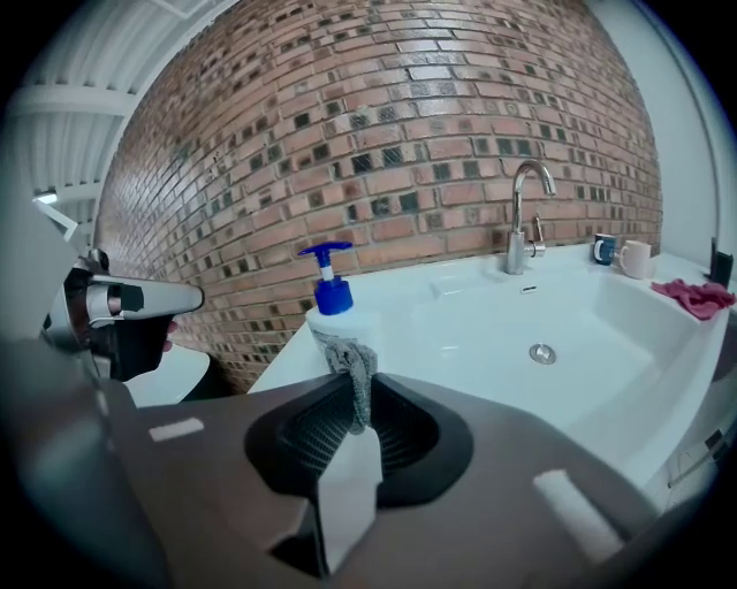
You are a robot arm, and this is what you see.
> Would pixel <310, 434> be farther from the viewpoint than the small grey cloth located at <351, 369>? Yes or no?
No.
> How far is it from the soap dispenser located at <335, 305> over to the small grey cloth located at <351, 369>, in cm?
5.0 centimetres.
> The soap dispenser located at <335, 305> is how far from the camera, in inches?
5.2 inches.
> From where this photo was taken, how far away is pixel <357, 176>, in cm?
39.7 centimetres.
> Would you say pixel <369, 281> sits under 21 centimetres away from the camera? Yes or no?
No.
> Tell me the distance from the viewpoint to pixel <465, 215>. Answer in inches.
15.5 inches.
